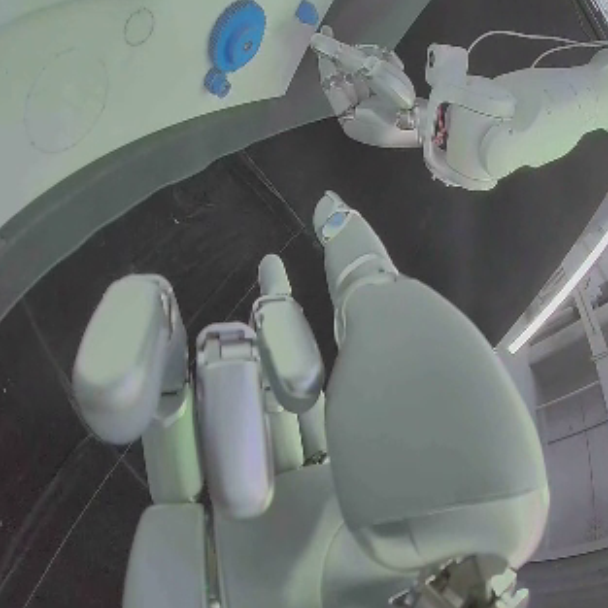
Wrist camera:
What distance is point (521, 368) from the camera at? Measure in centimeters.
About 196.4 cm

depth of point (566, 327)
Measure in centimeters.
About 186.4 cm

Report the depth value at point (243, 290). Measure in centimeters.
About 82.8 cm

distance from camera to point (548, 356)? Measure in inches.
About 79.6 in

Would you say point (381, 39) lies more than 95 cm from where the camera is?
No

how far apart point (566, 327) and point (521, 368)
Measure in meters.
About 0.721 m

